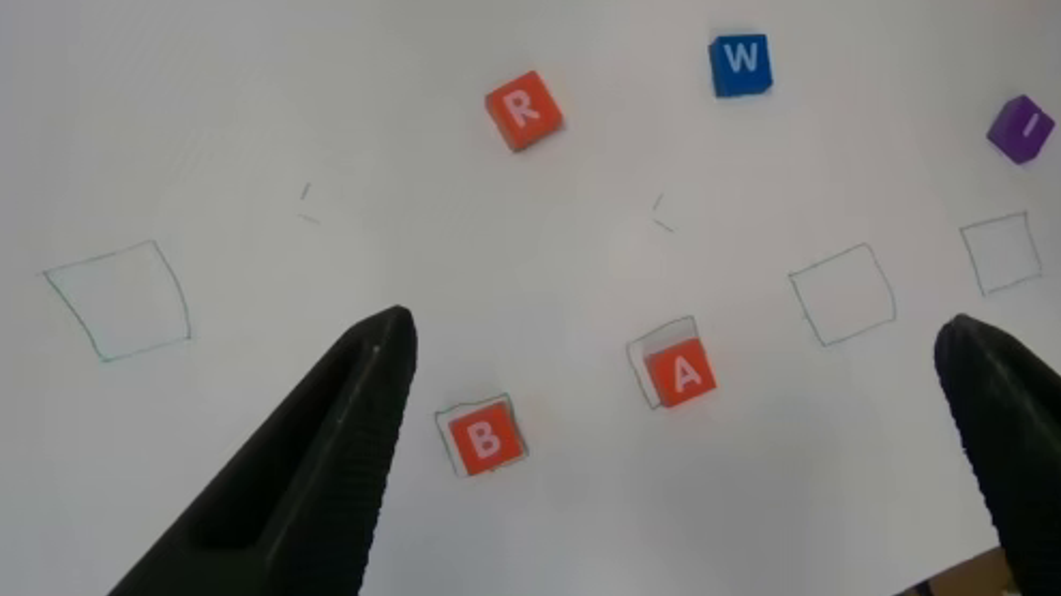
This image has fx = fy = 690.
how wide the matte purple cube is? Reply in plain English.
The span of the matte purple cube from edge to edge is 0.034 meters.
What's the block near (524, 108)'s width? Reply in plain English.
The width across the block near (524, 108) works out to 0.033 meters.
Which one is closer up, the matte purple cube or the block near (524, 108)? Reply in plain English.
Looking at the matte purple cube and the block near (524, 108), what sits nearer the lens is the block.
